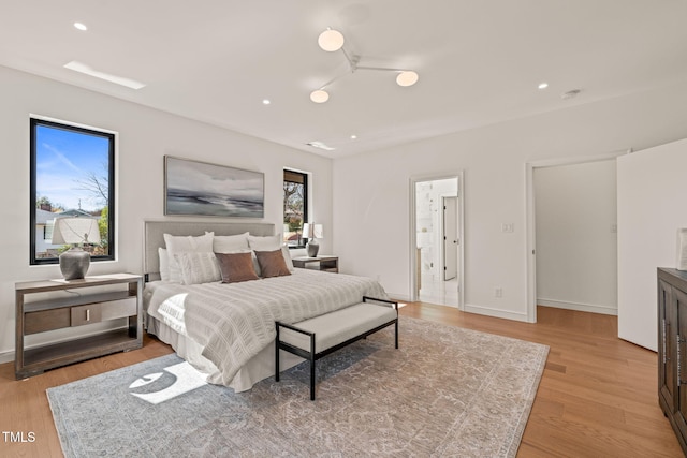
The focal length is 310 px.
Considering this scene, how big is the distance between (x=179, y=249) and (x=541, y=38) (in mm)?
4004

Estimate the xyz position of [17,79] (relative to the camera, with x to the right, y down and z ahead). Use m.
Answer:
(-2.99, -1.37, 2.80)

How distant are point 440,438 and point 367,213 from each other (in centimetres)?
412

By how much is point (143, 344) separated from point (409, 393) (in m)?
2.74

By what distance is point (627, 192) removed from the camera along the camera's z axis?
323cm

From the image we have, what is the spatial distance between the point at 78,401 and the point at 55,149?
2.47 metres

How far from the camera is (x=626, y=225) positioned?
10.6ft

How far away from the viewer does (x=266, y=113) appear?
3846 millimetres

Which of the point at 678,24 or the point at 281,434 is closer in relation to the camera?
the point at 281,434

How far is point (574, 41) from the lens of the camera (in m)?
2.39

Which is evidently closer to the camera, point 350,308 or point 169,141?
point 350,308

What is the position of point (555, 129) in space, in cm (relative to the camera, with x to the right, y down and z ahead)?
(263, -124, 378)

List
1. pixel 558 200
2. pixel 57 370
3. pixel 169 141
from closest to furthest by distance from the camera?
pixel 57 370, pixel 169 141, pixel 558 200

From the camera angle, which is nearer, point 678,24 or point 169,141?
point 678,24

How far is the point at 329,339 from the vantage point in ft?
7.57

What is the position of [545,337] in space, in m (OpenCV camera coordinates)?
(2.26, 1.21, 3.40)

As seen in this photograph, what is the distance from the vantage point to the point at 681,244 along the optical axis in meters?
1.92

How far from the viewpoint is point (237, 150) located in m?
4.57

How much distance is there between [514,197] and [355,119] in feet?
7.74

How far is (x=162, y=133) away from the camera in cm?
378

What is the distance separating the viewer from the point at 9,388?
231 cm

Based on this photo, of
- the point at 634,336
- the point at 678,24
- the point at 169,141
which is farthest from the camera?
the point at 169,141

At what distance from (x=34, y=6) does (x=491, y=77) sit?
360 cm
